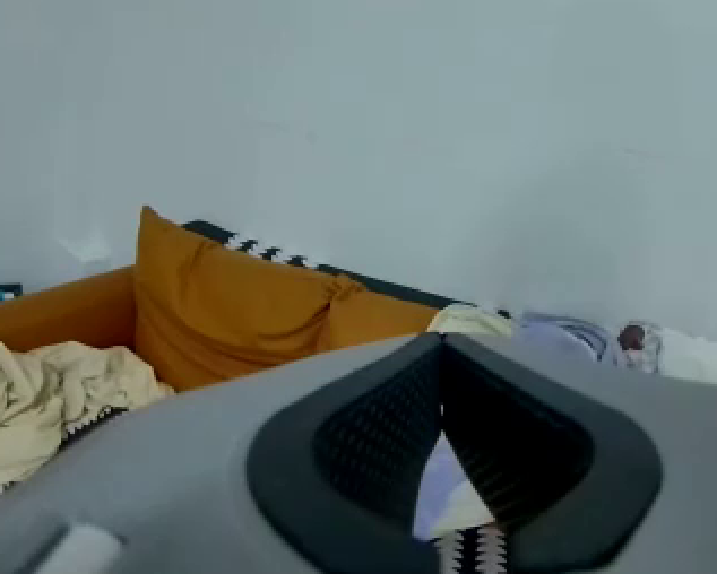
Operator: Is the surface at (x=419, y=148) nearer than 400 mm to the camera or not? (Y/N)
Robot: N
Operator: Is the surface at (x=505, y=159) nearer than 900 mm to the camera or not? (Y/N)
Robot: Y
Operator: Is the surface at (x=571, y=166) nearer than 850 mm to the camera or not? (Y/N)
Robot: Y
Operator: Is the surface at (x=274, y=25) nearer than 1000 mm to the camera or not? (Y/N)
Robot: Y
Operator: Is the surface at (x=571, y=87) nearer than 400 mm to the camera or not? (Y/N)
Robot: N
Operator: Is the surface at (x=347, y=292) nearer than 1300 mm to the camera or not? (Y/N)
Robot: Y
